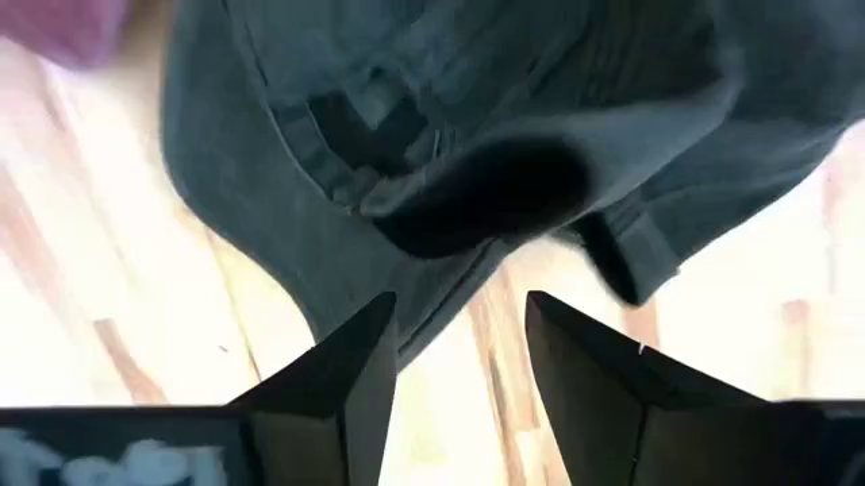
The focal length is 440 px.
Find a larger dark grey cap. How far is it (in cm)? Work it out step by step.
Pixel: (446, 123)
Opposite edges: (173, 184), (796, 184)
Size in pixels = 796 − 173 = 623 px
True size ≈ 28.9 cm
Depth = focal length × true size ÷ size in pixels = 440 × 28.9 ÷ 623 = 20.4 cm
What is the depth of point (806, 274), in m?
0.219
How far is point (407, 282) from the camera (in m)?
0.211
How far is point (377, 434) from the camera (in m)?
0.082
